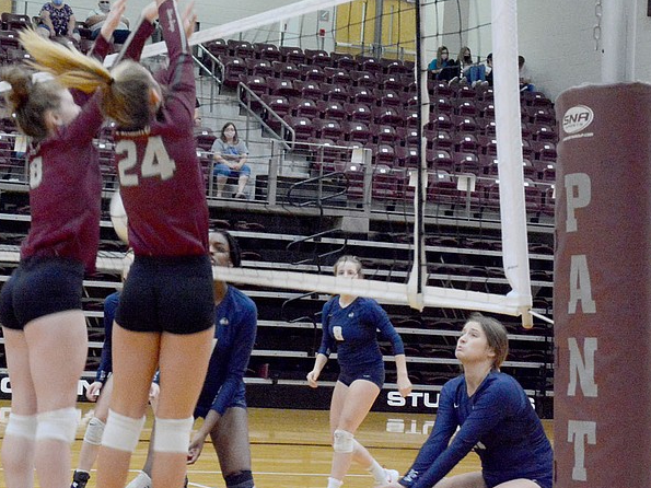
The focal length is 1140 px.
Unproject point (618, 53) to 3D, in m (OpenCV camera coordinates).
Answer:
(0.92, -0.60, 3.55)

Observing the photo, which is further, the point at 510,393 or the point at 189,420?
the point at 510,393

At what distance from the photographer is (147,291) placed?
11.4 feet

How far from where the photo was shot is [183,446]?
356cm

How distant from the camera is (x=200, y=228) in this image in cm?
352

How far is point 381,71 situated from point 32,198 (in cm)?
1619

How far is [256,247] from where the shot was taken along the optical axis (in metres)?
14.6

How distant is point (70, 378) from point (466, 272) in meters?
11.4

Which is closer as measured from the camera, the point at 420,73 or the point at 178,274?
the point at 178,274

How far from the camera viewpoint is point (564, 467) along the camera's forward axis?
3.47 meters

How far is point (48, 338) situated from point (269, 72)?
15120mm

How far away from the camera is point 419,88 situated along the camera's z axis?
4.21 meters

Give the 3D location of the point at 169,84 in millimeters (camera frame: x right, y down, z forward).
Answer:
(-487, -495, 3573)

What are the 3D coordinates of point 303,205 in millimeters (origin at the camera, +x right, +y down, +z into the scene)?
(-284, -504, 14864)

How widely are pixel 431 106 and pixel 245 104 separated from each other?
3167mm

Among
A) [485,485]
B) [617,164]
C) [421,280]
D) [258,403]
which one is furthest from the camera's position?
[258,403]

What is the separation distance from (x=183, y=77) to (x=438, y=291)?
1265 mm

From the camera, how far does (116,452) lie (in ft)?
11.8

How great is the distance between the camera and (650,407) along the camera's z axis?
3420 millimetres

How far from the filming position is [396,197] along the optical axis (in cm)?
1530

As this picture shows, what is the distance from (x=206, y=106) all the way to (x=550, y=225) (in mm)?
5485

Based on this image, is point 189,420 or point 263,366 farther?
point 263,366

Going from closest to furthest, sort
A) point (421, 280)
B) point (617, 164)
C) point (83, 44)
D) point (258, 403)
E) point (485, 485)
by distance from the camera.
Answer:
point (617, 164), point (421, 280), point (485, 485), point (258, 403), point (83, 44)
